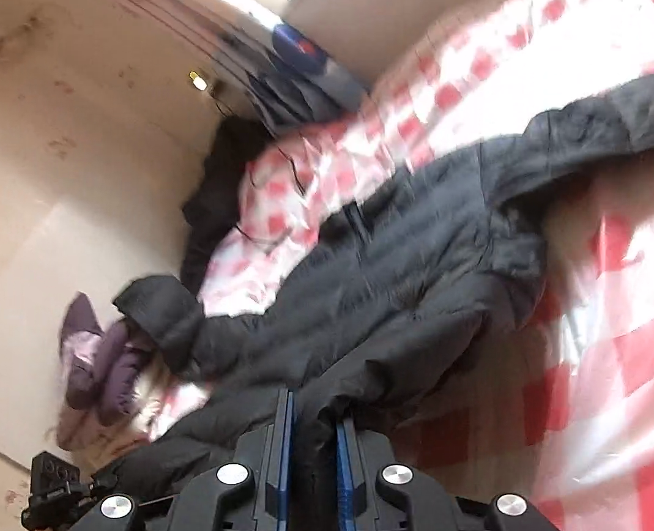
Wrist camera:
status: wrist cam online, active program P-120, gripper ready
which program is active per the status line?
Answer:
The active program is P-120.
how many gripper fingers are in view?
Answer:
two
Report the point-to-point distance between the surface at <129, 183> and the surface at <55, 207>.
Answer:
Somewhere around 12 inches.
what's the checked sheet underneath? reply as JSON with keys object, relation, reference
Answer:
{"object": "checked sheet", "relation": "under", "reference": "black puffer jacket"}
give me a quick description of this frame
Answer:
A gripper is at a black puffer jacket spread over a red and white checked sheet, with more dark and purple cloth items piled near the wall.
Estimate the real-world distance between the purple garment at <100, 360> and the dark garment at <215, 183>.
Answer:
Around 28 inches.
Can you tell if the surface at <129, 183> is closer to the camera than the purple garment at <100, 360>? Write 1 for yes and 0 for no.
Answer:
0
